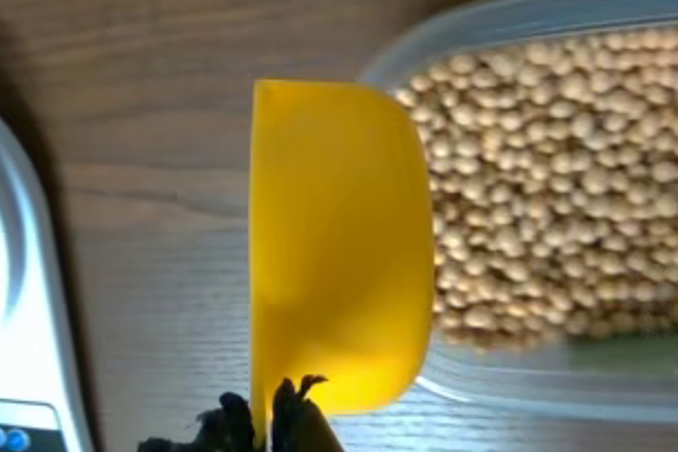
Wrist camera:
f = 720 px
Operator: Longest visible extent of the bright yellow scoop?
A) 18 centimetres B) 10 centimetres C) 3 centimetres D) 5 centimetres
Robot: D) 5 centimetres
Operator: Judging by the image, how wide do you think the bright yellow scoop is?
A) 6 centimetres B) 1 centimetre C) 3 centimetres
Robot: C) 3 centimetres
